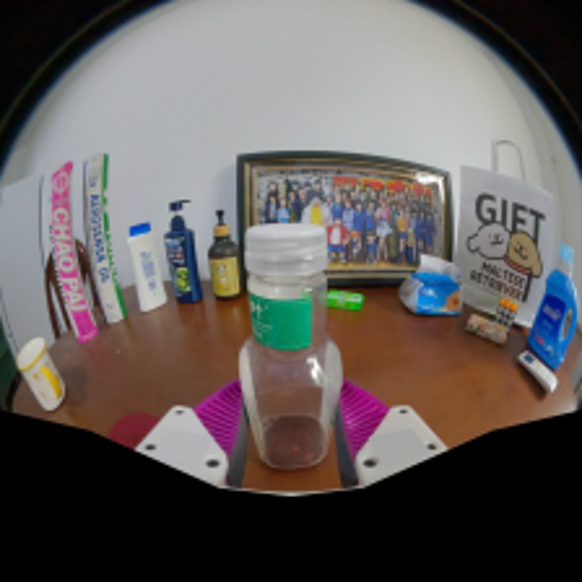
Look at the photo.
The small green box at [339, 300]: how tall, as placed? Its top is 2.2 cm up.
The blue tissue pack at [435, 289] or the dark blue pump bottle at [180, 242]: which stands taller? It's the dark blue pump bottle.
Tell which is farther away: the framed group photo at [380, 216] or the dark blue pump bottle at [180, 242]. Probably the framed group photo.
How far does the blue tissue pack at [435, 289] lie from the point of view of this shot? 40.5 cm or so.
